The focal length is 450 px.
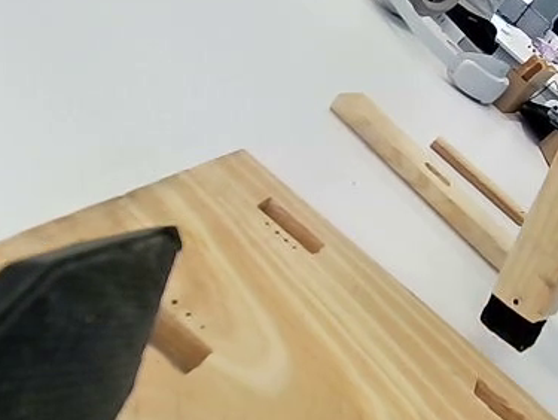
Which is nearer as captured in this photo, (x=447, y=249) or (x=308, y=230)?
(x=308, y=230)

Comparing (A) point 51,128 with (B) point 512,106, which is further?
(B) point 512,106

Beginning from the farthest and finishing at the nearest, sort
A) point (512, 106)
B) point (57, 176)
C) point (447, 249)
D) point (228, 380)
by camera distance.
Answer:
point (512, 106) → point (447, 249) → point (57, 176) → point (228, 380)

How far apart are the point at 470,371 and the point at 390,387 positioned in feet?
0.220

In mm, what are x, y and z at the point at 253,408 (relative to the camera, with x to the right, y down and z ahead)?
(-8, 70, 164)

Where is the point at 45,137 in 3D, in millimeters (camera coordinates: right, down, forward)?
(-110, -35, 250)

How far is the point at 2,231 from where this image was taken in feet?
0.669

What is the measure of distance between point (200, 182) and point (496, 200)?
1.149 feet

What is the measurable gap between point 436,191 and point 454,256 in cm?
6.1

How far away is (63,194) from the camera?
23.0 centimetres

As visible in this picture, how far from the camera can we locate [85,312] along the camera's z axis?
7.5 centimetres

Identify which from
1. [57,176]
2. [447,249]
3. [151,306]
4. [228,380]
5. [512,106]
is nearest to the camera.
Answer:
[151,306]

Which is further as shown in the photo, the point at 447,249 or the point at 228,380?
the point at 447,249

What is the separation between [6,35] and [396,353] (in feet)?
0.903

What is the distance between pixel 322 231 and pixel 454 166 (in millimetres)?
279

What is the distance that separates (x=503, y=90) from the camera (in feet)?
2.450

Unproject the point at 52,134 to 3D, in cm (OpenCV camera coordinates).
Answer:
(-10.9, -3.7, 25.4)

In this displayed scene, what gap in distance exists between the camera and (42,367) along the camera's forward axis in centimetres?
6.7

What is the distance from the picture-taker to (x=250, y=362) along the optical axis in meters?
0.177

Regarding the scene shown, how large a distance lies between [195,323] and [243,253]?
0.149 ft

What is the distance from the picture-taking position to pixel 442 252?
0.357 m

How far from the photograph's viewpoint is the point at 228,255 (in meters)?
0.212

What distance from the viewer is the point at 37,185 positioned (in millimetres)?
228
